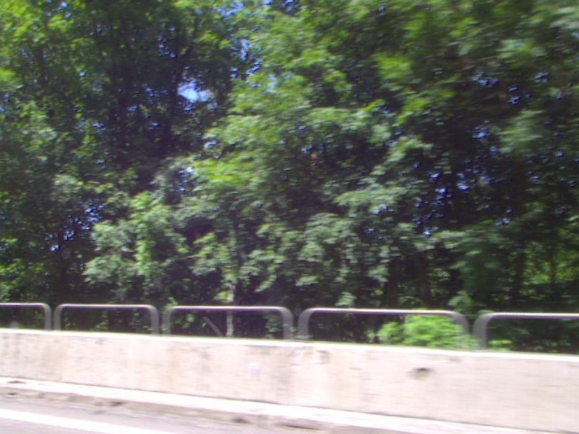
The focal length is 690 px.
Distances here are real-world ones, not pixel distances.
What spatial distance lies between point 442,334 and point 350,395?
4704 millimetres

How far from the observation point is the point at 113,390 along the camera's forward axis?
8.88 metres

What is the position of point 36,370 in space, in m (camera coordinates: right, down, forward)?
(-3.79, 2.19, 9.83)

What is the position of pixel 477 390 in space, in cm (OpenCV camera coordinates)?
(188, 168, 701)

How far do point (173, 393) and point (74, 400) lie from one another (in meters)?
1.28

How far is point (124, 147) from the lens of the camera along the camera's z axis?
65.8 feet

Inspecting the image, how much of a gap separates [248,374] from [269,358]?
1.21 feet

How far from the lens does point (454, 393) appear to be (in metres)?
7.11

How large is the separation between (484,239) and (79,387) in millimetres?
7434

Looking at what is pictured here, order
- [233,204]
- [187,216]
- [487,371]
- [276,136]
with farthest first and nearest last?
[187,216], [276,136], [233,204], [487,371]

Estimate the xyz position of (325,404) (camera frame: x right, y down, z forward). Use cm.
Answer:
(39, 205, 770)

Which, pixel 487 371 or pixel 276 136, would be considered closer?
pixel 487 371

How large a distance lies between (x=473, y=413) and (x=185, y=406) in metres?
3.17

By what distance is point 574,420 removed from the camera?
21.6 ft

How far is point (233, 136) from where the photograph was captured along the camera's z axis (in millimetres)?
14972

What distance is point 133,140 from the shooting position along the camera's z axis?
18.5 meters

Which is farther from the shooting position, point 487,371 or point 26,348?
point 26,348

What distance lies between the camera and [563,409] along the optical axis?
6.62 metres

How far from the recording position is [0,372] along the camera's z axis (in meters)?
10.2

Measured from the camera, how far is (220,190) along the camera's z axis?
14.0 m

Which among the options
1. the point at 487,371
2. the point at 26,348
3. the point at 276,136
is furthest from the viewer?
the point at 276,136

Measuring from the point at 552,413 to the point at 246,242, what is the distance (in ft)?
32.6
